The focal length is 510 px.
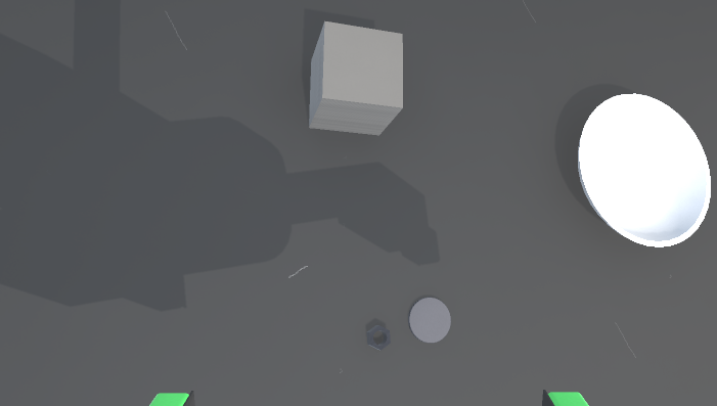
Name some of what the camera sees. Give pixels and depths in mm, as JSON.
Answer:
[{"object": "block", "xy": [356, 79], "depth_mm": 220}, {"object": "coin", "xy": [429, 320], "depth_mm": 240}, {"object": "bowl", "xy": [643, 170], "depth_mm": 290}]

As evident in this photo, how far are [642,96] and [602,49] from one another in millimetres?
43

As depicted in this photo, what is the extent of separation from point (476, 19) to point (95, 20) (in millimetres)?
194

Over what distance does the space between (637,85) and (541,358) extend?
177mm

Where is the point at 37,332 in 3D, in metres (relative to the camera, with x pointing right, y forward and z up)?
(-0.127, 0.201, -0.051)

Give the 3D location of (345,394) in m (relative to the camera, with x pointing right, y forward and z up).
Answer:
(-0.006, 0.226, -0.086)

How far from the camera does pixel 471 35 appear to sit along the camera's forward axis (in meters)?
0.28

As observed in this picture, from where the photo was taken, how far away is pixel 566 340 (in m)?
0.26

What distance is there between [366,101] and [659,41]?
22.0 cm

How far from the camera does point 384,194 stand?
250 millimetres

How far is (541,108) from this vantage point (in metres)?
0.29

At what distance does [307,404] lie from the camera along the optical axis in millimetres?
221

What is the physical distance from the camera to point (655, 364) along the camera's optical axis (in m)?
0.27

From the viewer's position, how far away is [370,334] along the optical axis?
229 mm

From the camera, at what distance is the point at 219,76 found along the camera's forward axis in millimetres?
242
